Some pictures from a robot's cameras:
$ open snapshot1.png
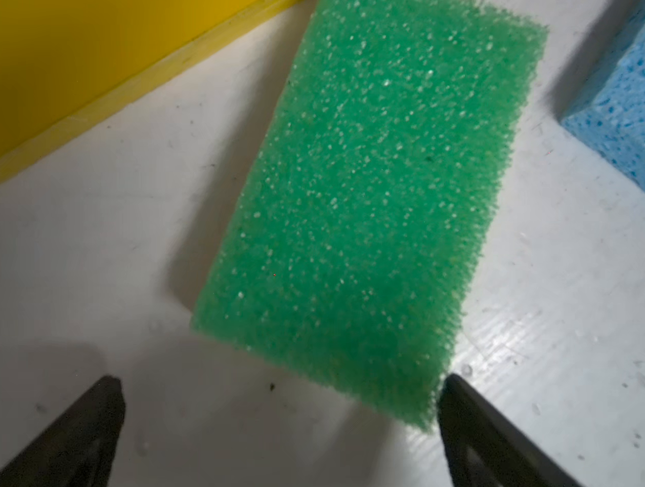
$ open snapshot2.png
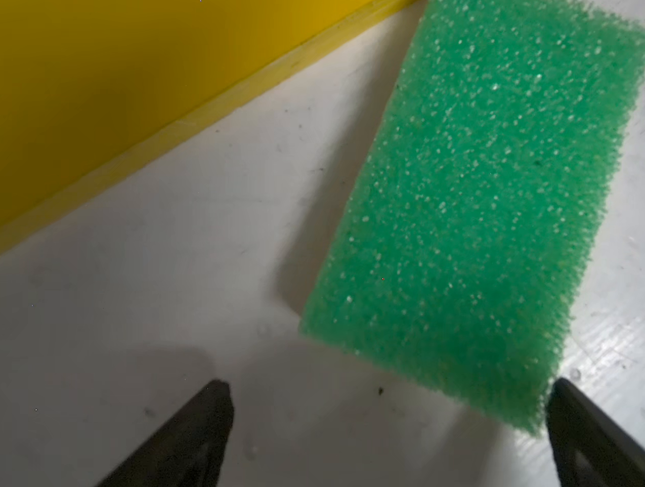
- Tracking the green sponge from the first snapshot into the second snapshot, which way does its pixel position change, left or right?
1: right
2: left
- 1
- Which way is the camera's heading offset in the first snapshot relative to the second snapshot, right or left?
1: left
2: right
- 2
